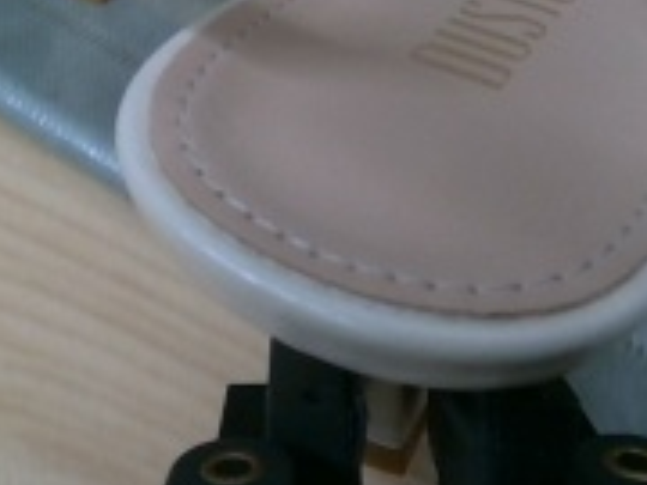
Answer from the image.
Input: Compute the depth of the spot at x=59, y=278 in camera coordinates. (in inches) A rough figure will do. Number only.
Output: 6
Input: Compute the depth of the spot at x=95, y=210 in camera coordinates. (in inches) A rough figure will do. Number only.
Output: 6
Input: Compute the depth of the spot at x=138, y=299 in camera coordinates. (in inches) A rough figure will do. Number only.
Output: 6
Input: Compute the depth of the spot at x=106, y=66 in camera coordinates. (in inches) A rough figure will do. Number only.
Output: 7
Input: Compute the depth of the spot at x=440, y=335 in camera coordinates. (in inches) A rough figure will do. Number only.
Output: 3
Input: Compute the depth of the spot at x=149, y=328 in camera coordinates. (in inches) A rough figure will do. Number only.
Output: 6
